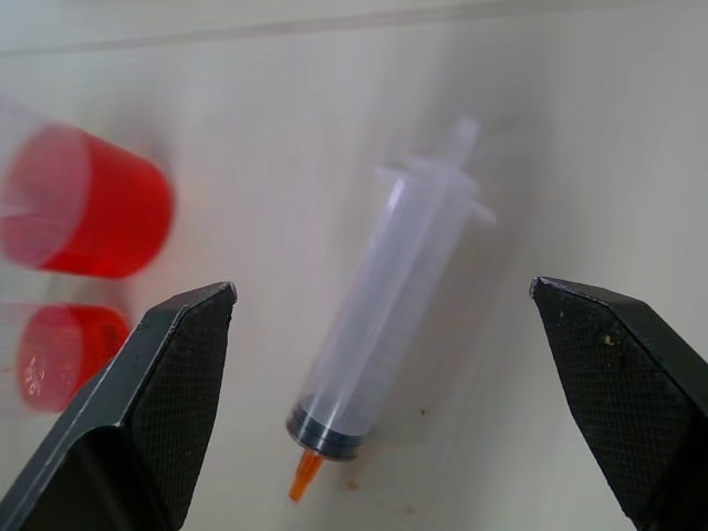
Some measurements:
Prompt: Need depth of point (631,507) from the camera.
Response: about 6.9 centimetres

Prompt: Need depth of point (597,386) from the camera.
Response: about 7.7 centimetres

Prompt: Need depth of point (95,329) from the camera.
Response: about 26.7 centimetres

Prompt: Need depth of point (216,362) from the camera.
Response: about 8.4 centimetres

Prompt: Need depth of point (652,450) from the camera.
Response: about 6.4 centimetres

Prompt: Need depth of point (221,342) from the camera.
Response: about 8.8 centimetres

